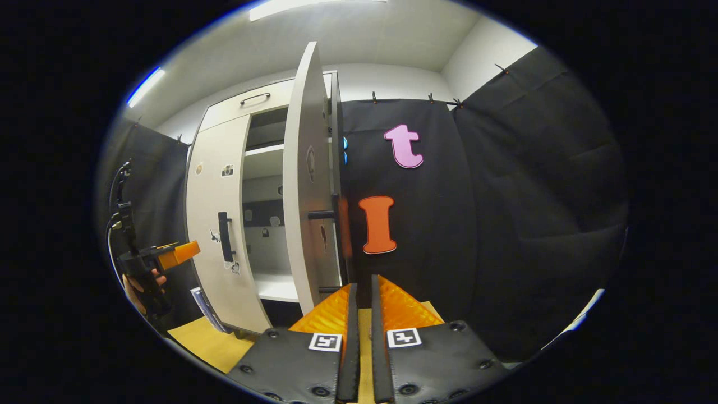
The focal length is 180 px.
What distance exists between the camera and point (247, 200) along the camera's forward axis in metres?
0.727

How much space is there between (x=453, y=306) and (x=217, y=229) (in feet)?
3.897

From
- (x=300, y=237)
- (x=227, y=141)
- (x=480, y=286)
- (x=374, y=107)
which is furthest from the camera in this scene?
(x=374, y=107)

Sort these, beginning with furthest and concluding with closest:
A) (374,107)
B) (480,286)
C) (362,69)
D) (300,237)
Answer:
(362,69)
(374,107)
(480,286)
(300,237)

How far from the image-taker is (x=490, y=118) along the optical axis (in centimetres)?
67.4

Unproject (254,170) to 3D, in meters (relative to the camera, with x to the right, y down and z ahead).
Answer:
(-0.415, -0.158, 0.607)

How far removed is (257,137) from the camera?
62.1cm

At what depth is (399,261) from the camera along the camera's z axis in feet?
2.818

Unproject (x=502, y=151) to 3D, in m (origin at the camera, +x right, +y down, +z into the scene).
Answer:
(0.712, -0.314, 0.652)

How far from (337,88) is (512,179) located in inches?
33.77

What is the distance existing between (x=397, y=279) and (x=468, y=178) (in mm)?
723

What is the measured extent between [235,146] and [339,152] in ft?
1.078

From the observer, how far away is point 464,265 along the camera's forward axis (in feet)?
2.654

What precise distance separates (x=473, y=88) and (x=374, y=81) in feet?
3.167

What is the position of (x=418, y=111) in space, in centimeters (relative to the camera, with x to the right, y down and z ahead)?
(35.7, -66.2, 92.3)

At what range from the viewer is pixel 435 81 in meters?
1.349

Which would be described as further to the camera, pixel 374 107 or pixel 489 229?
pixel 374 107

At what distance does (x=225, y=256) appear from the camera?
0.361 meters

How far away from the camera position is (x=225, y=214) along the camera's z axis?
36.9cm

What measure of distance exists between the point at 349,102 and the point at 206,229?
3.502 feet

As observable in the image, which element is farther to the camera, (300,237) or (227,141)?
(227,141)

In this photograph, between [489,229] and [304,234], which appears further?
[489,229]

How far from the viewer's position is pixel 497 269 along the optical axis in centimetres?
65.9
